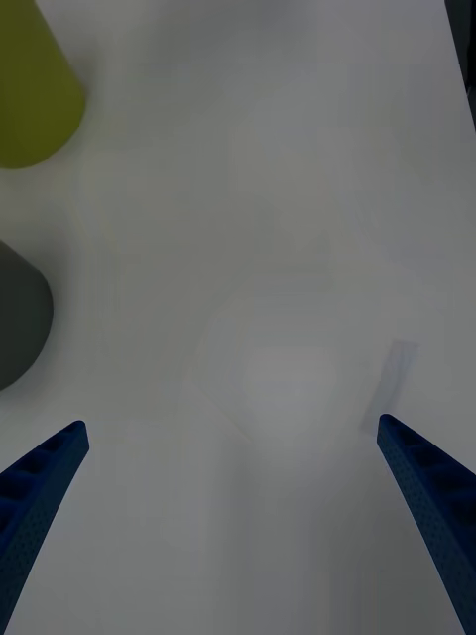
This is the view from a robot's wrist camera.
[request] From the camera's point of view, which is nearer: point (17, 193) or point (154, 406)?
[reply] Point (154, 406)
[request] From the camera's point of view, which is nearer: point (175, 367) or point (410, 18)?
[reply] Point (175, 367)
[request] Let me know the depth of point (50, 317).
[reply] 41.5 cm
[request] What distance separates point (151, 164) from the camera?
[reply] 45.5 cm
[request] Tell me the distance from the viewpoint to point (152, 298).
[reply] 40.0 cm
